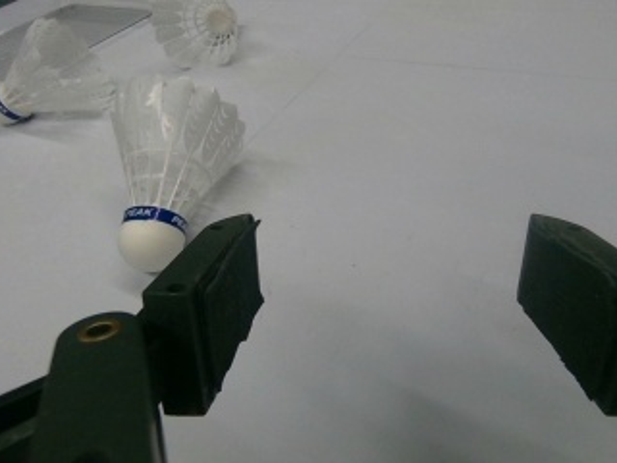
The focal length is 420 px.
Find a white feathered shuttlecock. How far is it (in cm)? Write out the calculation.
Position in the image: (178, 128)
Opposite edges: (175, 80), (185, 234)
Span in pixels = sqrt((185 - 175)^2 + (234 - 80)^2) = 154 px
True span ≈ 6.8 cm
Depth = focal length * true span / span in pixels = 420 * 6.8 / 154 = 18.5 cm
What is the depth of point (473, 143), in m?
0.218
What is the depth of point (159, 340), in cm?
7.0
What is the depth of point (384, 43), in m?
0.316
